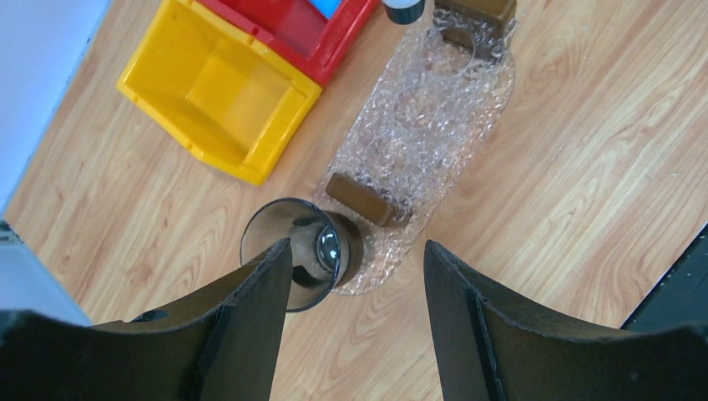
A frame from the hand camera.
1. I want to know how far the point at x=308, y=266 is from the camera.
Roughly 338 mm.
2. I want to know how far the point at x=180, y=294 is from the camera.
Roughly 431 mm.
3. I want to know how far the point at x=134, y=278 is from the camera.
Roughly 456 mm.
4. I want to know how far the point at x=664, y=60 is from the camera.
Roughly 290 mm.
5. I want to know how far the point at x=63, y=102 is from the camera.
Roughly 516 mm.
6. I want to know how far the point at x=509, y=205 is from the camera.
Roughly 321 mm.
